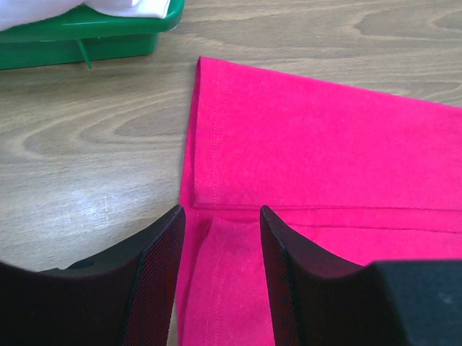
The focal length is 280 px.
In the left-right direction, the white cloth near column 16, row 12 is displaced from the claw by 8.4cm to the left.
The forward offset of the white cloth near column 16, row 12 from the gripper's fingertips along the gripper's pointing direction is 4.7cm.
